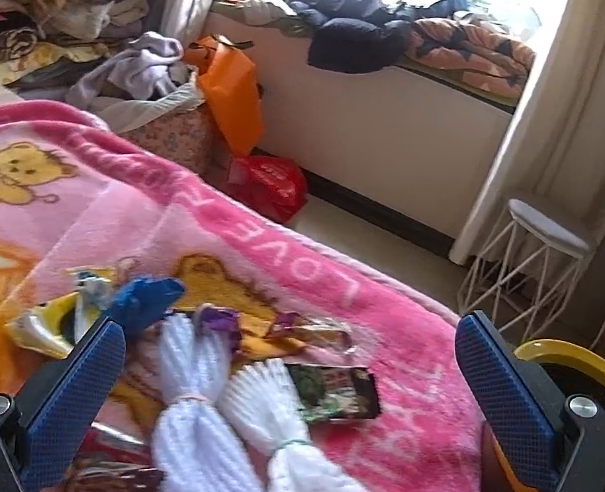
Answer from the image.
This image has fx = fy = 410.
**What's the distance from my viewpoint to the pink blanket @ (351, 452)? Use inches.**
About 10.4 inches from the camera.

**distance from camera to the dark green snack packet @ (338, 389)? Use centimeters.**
Roughly 29.6 centimeters.

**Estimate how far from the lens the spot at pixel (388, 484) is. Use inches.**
About 9.8 inches from the camera.

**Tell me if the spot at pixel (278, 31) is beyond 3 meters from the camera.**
No.

